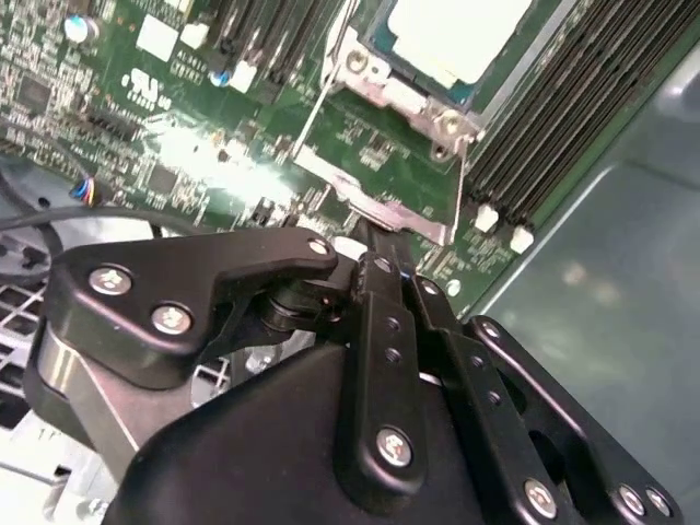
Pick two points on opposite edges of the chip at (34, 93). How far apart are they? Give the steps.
Real size: about 1.2 cm
Opposite edges: (27, 108), (40, 82)
Apparent size = sqrt((40 - 27)^2 + (108 - 82)^2) = 29 px
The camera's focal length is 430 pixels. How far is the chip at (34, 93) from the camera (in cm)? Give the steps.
Depth = focal length * real size / apparent size = 430 * 1.2 / 29 = 17.8 cm
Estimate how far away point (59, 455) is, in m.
0.160
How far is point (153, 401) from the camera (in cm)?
6.7
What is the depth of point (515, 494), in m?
0.063
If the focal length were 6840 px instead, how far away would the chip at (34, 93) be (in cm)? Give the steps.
Depth = focal length * real size / apparent size = 6840 * 1.2 / 29 = 283.0 cm
